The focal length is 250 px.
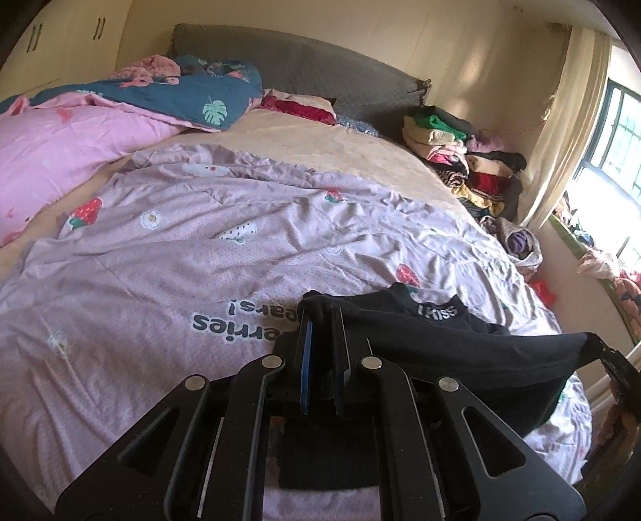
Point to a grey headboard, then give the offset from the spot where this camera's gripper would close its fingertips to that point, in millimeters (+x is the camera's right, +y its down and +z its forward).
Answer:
[305, 64], offset (-109, -1446, 1295)

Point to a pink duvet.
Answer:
(60, 148)

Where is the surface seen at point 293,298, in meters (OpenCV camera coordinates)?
(-0.032, 0.052, 0.297)

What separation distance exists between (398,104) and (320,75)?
25.42 inches

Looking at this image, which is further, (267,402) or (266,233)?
(266,233)

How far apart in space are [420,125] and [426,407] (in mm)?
1897

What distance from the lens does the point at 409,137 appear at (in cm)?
163.7

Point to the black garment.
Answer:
(461,353)

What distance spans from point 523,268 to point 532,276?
0.188 meters

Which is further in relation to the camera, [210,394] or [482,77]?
[482,77]

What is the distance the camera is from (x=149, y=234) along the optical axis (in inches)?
11.12

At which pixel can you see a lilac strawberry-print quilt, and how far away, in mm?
[200,249], 296 mm

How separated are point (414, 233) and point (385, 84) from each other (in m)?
1.650

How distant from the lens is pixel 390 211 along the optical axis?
1.925ft

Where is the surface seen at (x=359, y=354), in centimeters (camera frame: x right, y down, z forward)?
(1.4, 3.5, 8.3)

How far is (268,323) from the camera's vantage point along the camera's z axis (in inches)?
10.24

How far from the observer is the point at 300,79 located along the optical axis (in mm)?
1480

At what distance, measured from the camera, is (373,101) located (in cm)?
160.8

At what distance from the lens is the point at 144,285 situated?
0.745 feet

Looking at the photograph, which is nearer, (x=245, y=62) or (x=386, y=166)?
(x=386, y=166)

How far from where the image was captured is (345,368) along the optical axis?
0.075 metres
